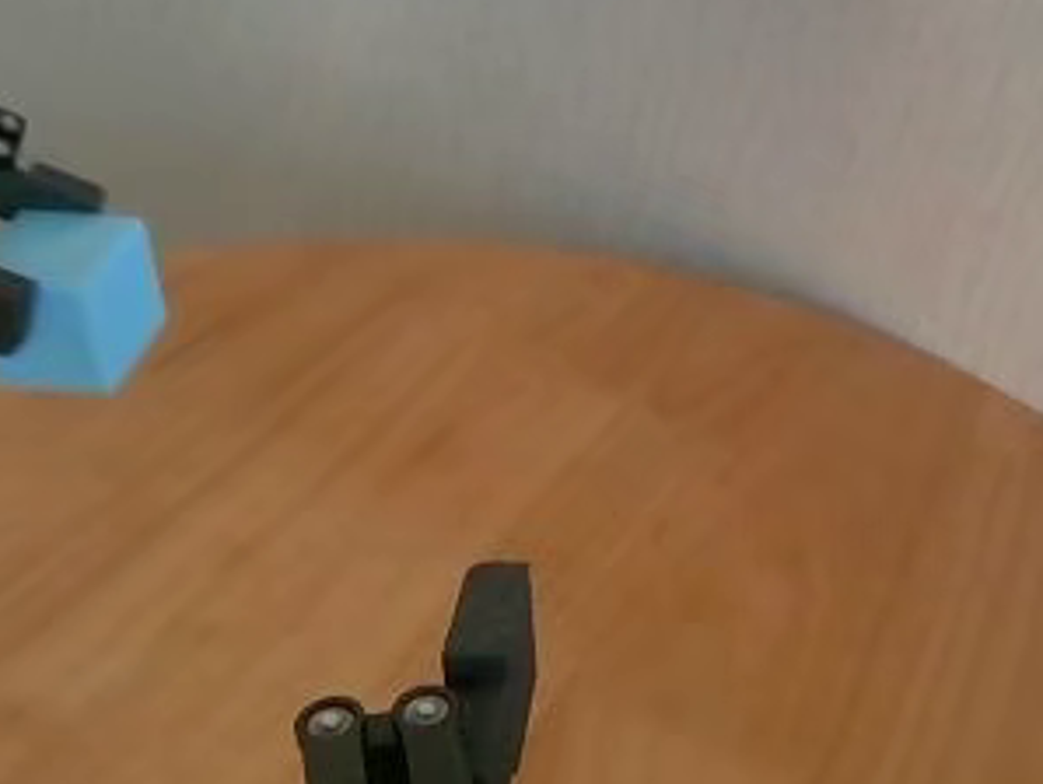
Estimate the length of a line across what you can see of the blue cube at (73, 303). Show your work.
Real size ≈ 4.3 cm
Endpoints: (69, 388), (79, 213)
Size in pixels = √((79 − 69)² + (388 − 213)²) = 175 px
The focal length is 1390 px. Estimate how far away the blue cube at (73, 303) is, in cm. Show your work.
Distance = focal length × real size / size in pixels = 1390 × 4.3 / 175 = 34.2 cm
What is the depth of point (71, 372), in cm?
31.5
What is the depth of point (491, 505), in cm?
46.4
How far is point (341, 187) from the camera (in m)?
0.82
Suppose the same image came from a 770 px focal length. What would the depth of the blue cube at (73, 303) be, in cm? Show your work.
Distance = focal length × real size / size in pixels = 770 × 4.3 / 175 = 18.9 cm
